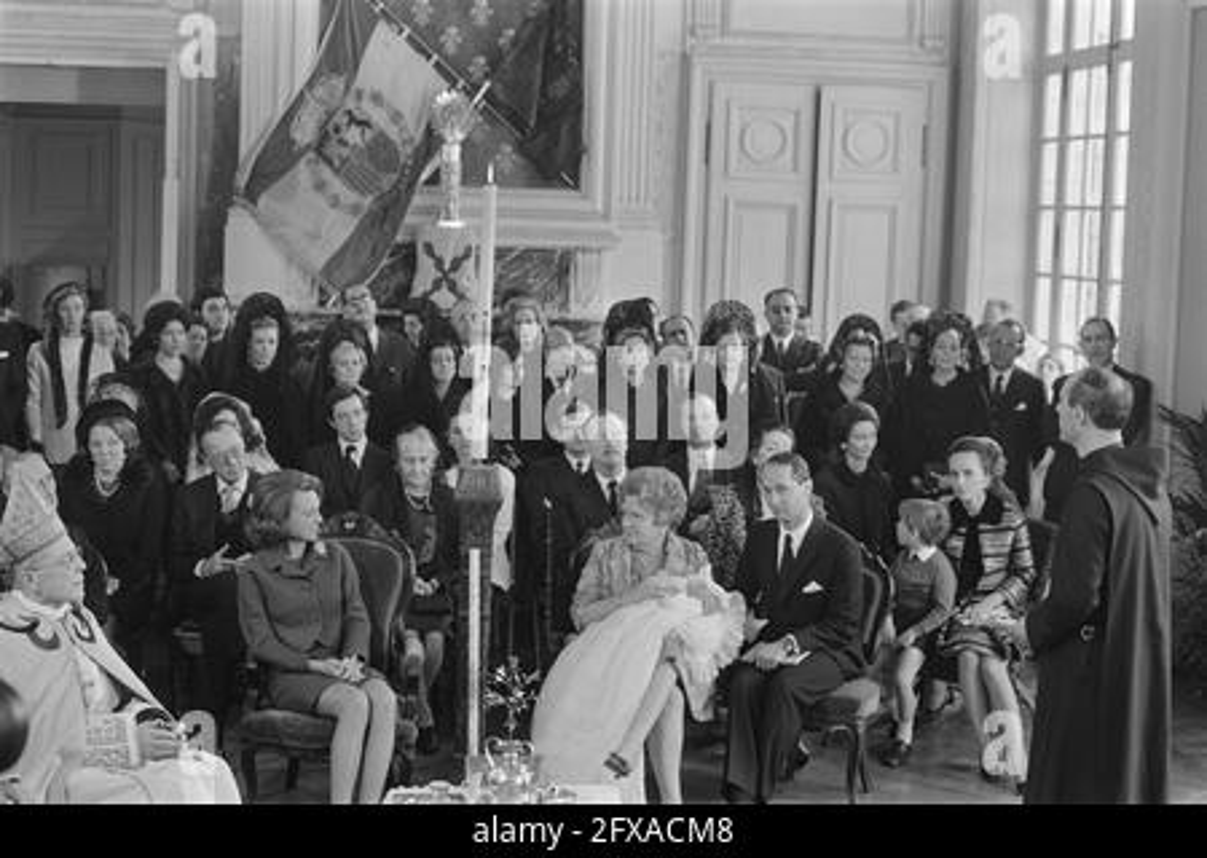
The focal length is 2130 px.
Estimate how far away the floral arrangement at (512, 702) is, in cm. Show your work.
Edges: (512, 654), (512, 740)
True size ≈ 29.2 cm
Apparent size = 740 - 654 = 86 px
Distance = focal length × true size / apparent size = 2130 × 29.2 / 86 = 723.2 cm
